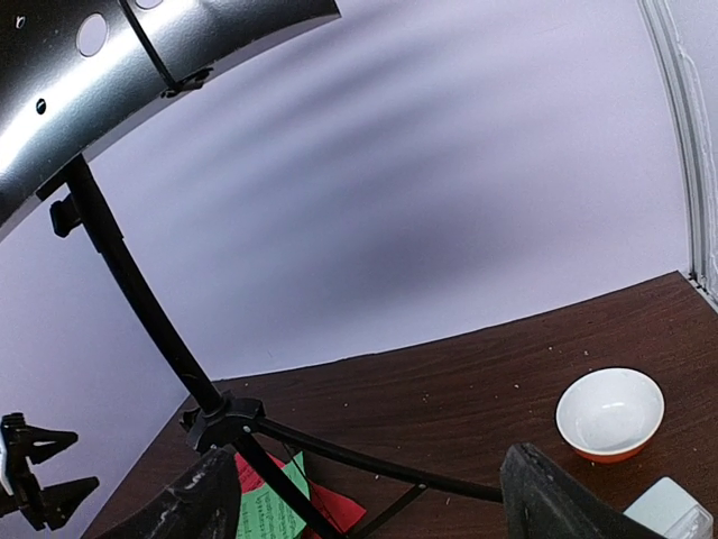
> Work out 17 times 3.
51
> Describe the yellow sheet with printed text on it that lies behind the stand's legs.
The printed sheet is green, not yellow.
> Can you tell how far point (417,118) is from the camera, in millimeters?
533
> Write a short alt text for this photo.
A black stand holding a curved metallic panel rises over a dark wooden tabletop against a pale wall.
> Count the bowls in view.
There is one bowl.
